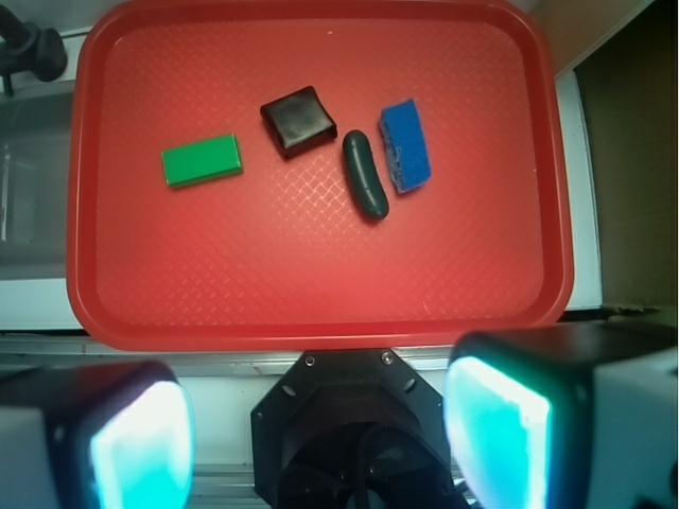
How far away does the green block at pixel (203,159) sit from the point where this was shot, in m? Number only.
0.278
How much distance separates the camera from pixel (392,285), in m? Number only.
0.286
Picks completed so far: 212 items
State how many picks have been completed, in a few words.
212 items
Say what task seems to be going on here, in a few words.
Picking objects from a tray
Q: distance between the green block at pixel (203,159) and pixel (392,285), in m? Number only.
0.183
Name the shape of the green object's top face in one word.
Rectangle
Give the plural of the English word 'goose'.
Geese
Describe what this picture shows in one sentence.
A robot's gripper camera looks down at a red tray holding a few small objects, including green, blue and black blocks and a dark, curved, sausage-shaped item.
